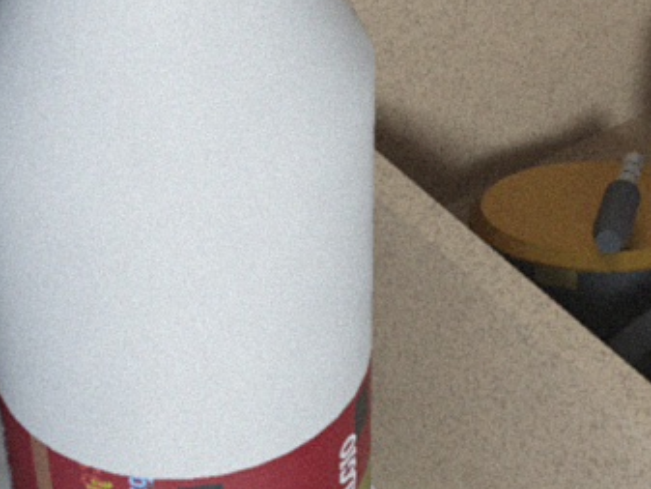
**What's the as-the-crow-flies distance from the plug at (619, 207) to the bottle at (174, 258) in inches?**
10.6

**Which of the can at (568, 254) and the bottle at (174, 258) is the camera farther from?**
can

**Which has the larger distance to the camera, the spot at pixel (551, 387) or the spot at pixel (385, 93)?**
spot at pixel (385, 93)

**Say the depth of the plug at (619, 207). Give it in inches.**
24.3

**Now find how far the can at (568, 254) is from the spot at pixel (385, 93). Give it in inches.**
3.7

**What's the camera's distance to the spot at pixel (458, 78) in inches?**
27.0

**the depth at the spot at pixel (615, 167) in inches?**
26.7

